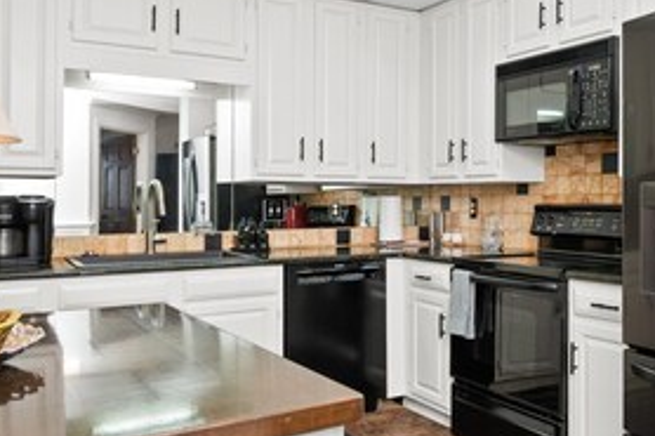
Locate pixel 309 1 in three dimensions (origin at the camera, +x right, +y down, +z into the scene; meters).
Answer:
(-0.08, -1.24, 4.24)

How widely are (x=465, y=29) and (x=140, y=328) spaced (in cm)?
299

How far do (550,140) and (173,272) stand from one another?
6.37 feet

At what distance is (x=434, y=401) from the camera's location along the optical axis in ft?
12.3

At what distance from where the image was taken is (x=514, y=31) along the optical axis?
3.72m

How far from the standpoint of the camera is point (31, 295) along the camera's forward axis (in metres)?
3.22

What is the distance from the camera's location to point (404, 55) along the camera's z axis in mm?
4501

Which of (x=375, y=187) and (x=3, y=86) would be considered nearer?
(x=3, y=86)

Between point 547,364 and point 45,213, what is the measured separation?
93.6 inches

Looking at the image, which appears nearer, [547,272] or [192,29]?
[547,272]

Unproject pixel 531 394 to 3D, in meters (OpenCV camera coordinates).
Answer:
(0.90, 0.78, 3.02)

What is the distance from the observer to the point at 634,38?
230cm

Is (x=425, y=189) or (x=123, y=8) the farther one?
(x=425, y=189)

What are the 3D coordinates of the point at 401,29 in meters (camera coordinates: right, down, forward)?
(0.48, -1.16, 4.50)

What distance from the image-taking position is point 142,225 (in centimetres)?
417

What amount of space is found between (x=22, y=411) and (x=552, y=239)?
306cm

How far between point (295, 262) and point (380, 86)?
131 cm

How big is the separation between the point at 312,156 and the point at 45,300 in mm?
1648

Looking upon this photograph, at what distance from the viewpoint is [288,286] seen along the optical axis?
3.78 meters

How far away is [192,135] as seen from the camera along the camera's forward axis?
169 inches

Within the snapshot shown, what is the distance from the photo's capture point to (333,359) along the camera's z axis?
3873 millimetres

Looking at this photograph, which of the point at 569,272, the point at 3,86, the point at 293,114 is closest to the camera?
the point at 569,272

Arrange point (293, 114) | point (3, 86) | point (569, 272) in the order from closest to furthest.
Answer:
point (569, 272), point (3, 86), point (293, 114)
